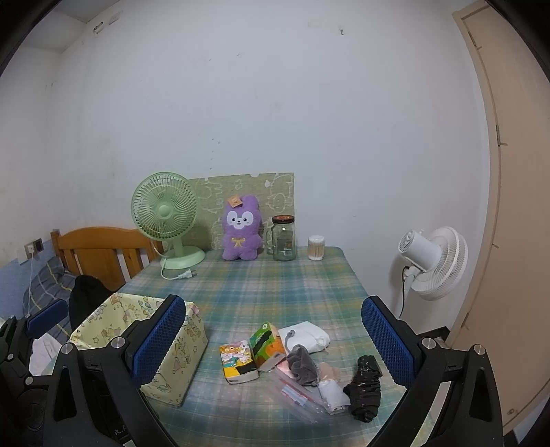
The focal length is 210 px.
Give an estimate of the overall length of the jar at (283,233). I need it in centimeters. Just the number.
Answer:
14.9
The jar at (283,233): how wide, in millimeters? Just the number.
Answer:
73
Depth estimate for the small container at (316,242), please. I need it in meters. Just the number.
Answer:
0.669
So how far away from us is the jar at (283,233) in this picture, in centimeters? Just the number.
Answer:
67.2
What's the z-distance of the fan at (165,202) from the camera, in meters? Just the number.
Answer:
0.556
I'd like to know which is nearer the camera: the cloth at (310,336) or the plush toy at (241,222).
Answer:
cloth
